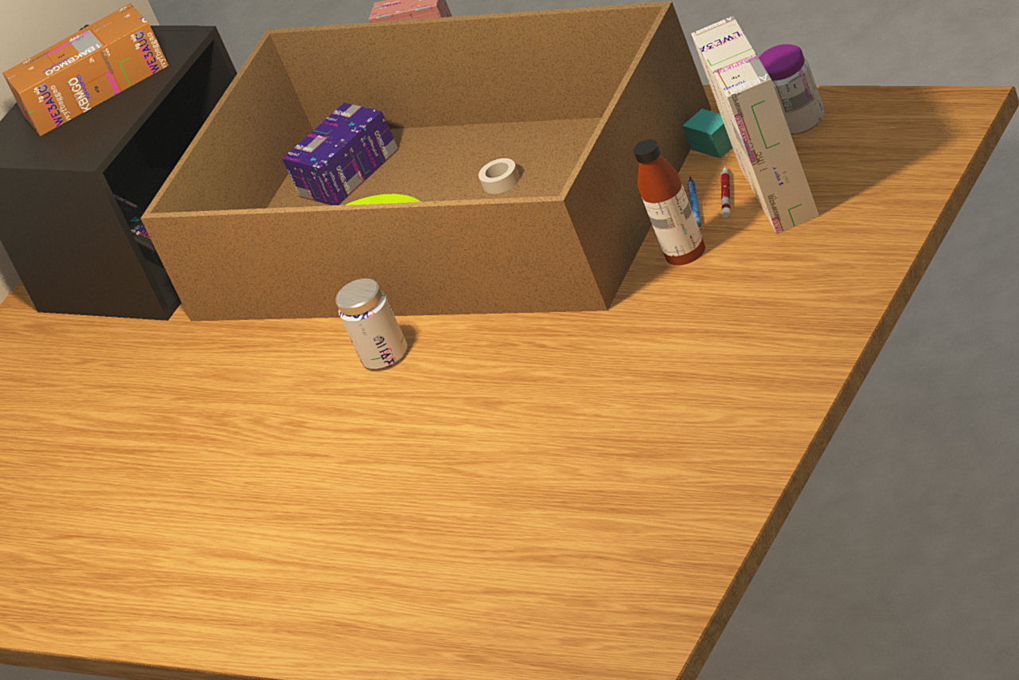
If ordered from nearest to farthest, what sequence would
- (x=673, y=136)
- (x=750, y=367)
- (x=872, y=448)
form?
(x=750, y=367) → (x=673, y=136) → (x=872, y=448)

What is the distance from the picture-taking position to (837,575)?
4.794 metres

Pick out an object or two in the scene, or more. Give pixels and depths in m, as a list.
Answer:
- pen (725, 193): 4.438 m

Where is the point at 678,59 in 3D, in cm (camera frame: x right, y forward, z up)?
(21.3, 453.4, 35.3)

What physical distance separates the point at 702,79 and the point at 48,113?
1534mm

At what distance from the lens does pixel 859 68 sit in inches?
225.28

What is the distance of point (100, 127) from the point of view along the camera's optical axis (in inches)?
180.87

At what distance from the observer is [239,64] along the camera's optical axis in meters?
6.388

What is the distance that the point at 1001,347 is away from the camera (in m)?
5.054

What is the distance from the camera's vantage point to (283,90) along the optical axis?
4823 millimetres

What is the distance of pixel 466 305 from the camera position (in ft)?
14.530

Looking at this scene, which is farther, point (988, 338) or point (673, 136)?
point (988, 338)

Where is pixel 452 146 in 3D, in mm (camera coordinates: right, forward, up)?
(-75, 4747, 255)

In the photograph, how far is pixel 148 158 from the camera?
4.932m

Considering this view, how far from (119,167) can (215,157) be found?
0.879ft

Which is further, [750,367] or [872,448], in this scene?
[872,448]

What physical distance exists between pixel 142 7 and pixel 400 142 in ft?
1.605

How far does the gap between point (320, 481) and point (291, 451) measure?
83mm
